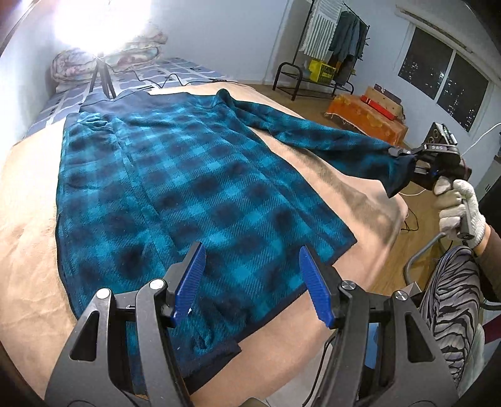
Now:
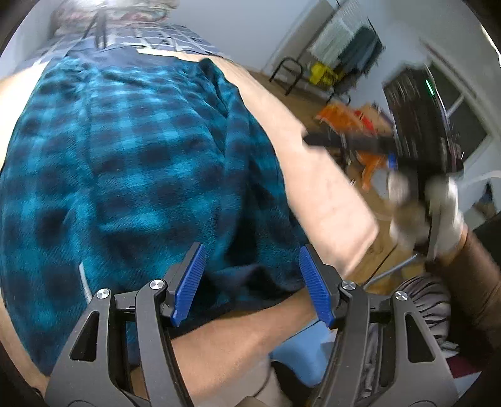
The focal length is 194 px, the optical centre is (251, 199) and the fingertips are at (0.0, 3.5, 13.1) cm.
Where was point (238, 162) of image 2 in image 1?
[276, 176]
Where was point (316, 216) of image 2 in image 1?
[350, 206]
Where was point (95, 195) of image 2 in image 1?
[166, 227]
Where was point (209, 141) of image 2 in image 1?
[247, 164]
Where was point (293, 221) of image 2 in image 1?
[332, 214]
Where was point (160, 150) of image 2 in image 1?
[209, 180]
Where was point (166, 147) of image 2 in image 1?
[213, 177]
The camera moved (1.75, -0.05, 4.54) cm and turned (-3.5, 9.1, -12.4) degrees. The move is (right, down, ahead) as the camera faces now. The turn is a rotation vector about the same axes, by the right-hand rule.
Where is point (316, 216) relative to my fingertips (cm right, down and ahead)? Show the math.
In image 1: (350, 206)
Lens distortion: small
With the camera's turn undone = (350, 206) rotated by (3.5, -9.1, 12.4) degrees = (312, 211)
Parallax in y = 211 - 216 = -5 px, too small to triangulate
Estimated depth: about 31.5 cm
Right of the camera: about 10.9 cm
Down from the camera: about 2.9 cm
From the fingertips = (right, down, depth) - fingertips = (10.9, 2.9, 31.5) - (0.0, 3.5, 13.1) = (10.9, -0.6, 18.4) cm
If I closed now, would that point be between the fingertips? no
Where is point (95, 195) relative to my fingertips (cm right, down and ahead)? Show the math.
In image 1: (166, 227)
Lens distortion: too large to triangulate
Estimated depth: about 14.4 cm
Right of the camera: about -15.2 cm
Down from the camera: about -0.4 cm
From the fingertips = (right, down, depth) - fingertips = (-15.2, -0.4, 14.4) - (0.0, 3.5, 13.1) = (-15.2, -3.9, 1.3) cm
If I closed now, would that point be between the fingertips? no
